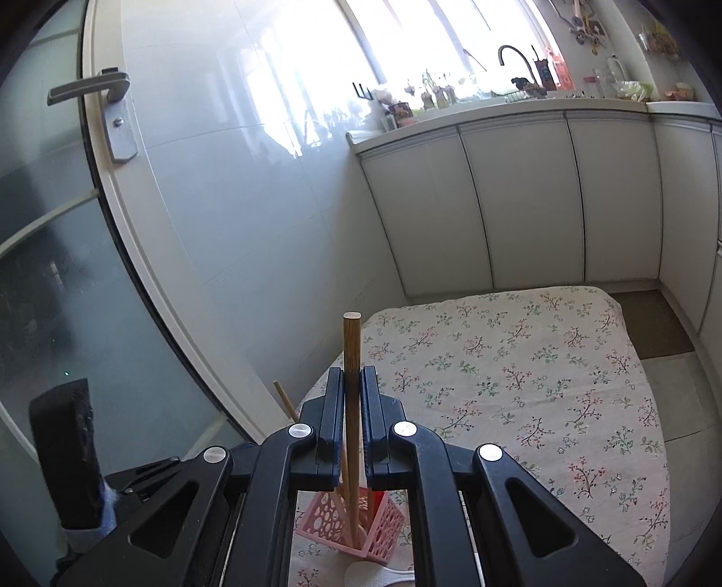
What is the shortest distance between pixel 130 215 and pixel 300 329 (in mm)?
502

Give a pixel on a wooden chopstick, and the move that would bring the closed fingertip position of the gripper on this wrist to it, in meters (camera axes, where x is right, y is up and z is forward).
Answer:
(351, 357), offset (-0.002, 0.014, -0.013)

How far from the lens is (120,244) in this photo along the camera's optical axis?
249 mm

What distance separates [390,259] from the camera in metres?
1.153

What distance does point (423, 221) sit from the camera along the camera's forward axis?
1025 millimetres

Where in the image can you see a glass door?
[90,271]

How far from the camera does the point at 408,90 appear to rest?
3.902ft

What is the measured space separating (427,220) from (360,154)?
0.370 m

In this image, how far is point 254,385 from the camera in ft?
1.363

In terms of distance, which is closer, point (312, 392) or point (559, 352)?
point (559, 352)

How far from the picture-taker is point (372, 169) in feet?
3.258

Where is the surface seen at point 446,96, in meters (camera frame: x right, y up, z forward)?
(0.512, 1.130, 1.120)

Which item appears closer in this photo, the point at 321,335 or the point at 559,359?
the point at 559,359

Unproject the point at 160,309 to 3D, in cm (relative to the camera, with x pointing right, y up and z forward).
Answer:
(-24.4, -0.6, 29.2)

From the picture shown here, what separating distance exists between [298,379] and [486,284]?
2.694 ft

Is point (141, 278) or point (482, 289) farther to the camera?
point (482, 289)

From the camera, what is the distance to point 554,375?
352 millimetres

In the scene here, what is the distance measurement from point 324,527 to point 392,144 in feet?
3.572

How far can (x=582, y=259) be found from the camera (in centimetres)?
77.2
